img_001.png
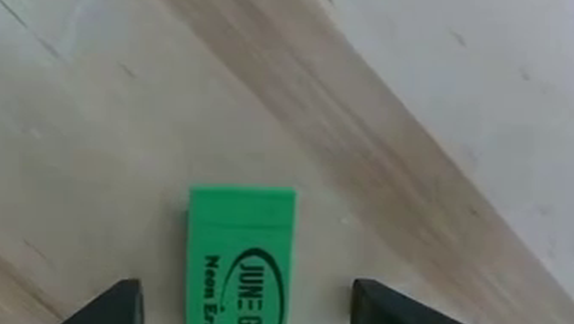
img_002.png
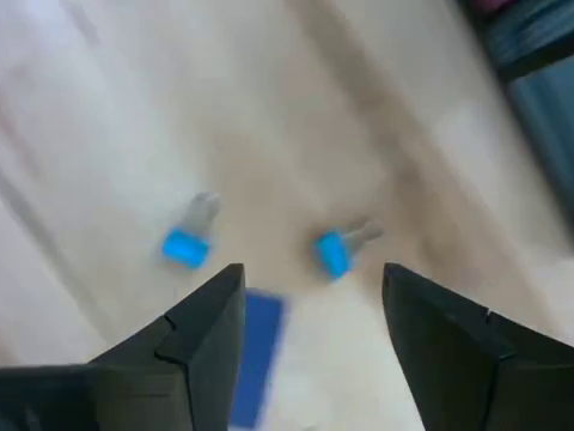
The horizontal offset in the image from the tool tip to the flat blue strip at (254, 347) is 2.3 centimetres to the left.
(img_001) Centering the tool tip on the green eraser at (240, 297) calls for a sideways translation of 0.5 centimetres to the left.
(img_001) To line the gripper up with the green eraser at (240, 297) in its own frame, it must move 0.3 centimetres up.
